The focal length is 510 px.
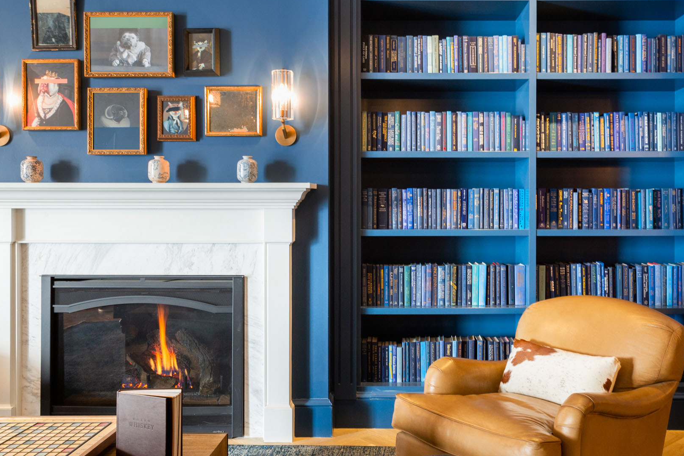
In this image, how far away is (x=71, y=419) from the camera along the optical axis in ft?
5.55

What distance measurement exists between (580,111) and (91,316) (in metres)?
3.00

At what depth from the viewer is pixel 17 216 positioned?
2717 millimetres

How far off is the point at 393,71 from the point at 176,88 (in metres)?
1.16

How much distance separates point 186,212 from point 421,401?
1495 mm

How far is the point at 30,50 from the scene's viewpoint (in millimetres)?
2795

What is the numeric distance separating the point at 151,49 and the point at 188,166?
2.06ft

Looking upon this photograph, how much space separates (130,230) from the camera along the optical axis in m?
2.69

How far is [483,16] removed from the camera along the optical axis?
9.71ft

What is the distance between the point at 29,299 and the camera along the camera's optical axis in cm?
277

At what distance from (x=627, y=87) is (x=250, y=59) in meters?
2.14

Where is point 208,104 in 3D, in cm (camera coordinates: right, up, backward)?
(-69, 64, -272)

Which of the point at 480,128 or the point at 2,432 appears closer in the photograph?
the point at 2,432

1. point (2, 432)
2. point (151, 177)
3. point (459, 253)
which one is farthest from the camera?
point (459, 253)

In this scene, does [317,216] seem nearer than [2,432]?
No

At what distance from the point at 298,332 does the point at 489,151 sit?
4.64 ft

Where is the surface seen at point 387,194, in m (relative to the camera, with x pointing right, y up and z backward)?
(0.25, 0.18, -2.84)

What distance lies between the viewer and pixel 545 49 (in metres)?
2.74

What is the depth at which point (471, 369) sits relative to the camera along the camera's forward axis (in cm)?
219

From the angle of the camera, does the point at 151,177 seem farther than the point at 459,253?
No

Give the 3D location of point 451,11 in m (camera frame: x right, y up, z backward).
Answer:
(0.62, 1.23, -2.89)

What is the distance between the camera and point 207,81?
275 centimetres

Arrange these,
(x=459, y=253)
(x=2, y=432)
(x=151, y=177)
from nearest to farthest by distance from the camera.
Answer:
(x=2, y=432) < (x=151, y=177) < (x=459, y=253)
